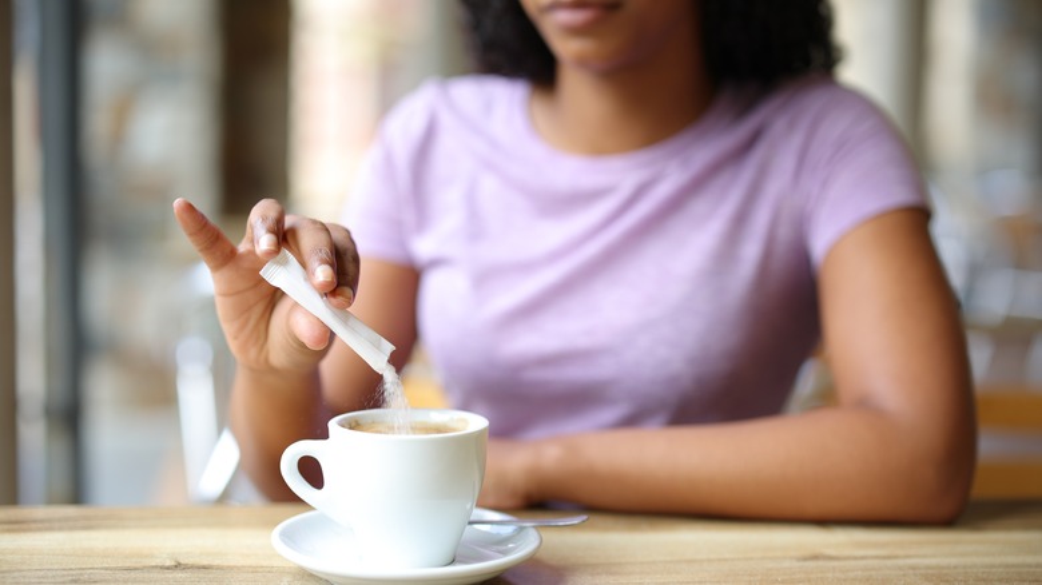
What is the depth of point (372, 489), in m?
0.730
